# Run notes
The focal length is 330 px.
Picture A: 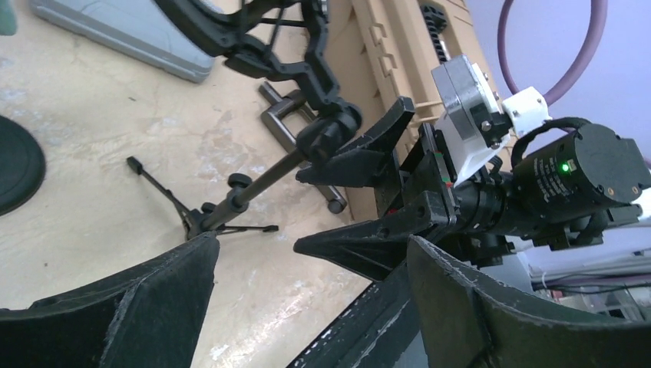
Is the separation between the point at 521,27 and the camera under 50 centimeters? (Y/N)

N

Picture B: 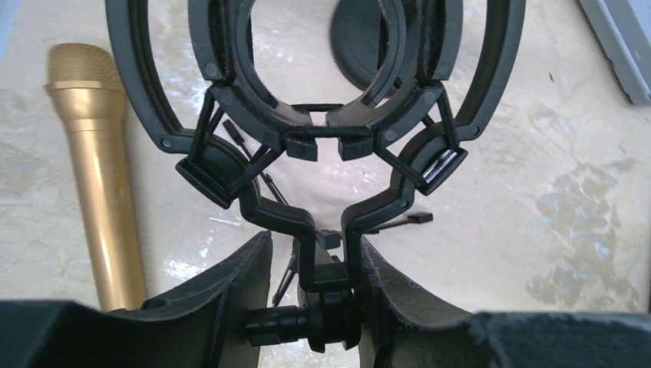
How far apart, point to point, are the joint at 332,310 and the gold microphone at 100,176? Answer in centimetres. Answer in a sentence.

I'd say 22 centimeters.

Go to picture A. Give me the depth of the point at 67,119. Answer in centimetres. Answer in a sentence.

I'd say 36 centimeters.

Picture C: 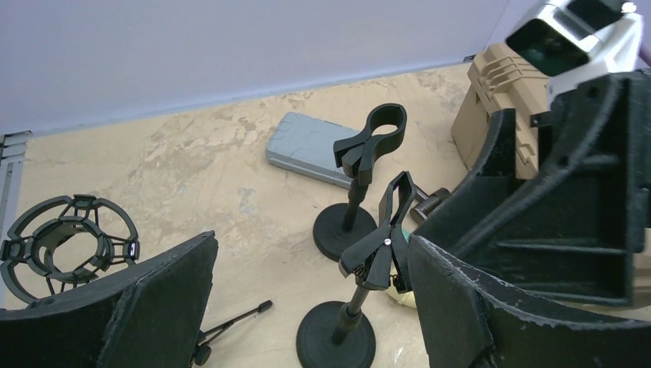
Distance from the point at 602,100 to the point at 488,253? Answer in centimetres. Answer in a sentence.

I'd say 8 centimeters.

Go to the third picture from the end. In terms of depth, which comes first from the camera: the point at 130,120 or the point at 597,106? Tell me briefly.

Going with the point at 130,120.

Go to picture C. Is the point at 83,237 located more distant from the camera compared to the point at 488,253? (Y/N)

Y

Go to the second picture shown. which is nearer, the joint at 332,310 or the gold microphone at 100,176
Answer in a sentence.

I'd say the joint.

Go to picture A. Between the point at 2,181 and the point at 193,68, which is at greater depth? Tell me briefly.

The point at 193,68.

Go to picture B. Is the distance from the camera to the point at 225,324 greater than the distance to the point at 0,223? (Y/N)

N

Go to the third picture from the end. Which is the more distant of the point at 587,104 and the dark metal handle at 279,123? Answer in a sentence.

The point at 587,104 sits farther back.

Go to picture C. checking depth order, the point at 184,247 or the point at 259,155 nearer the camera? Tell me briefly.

Should be the point at 184,247.

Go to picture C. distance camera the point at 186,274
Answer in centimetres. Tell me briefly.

Depth: 11 centimeters.

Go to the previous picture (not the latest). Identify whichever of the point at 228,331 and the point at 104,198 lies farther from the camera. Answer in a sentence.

That's the point at 104,198.

